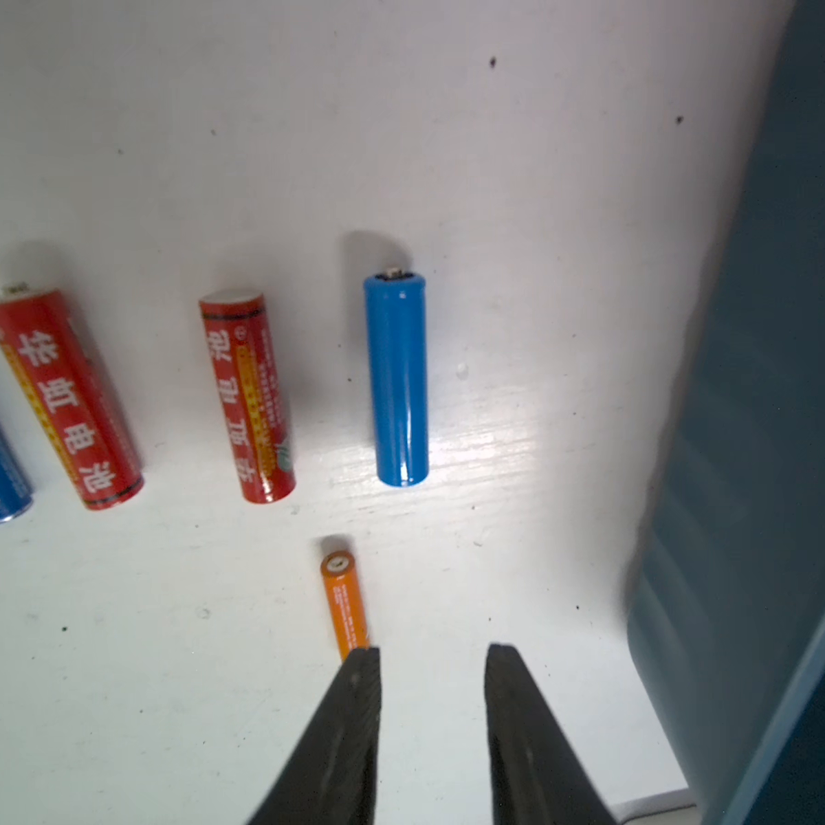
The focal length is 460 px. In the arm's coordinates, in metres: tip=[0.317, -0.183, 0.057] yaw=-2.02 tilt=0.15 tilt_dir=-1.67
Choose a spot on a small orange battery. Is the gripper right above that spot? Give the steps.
Small orange battery: at (346, 603)
Where the gripper would land: (417, 521)
Offset right in the picture ≈ -0.022 m
Offset up in the picture ≈ -0.019 m
Picture right, in the arm's axes = (cos(yaw), sin(yaw)) = (cos(-2.02), sin(-2.02)) = (-0.434, -0.901)
Picture up, in the arm's axes = (-sin(yaw), cos(yaw)) = (0.901, -0.434)
Move = offset right * picture right + offset up * picture up = -0.022 * (-0.434, -0.901) + (-0.019) * (0.901, -0.434) = (-0.008, 0.028) m
Target = tip + move = (0.317, -0.183) + (-0.008, 0.028) = (0.309, -0.155) m
Length of the move = sqrt((-0.008)^2 + 0.028^2) = 0.029 m
Lined up (within 0.02 m)? 0.029 >= 0.02, so no
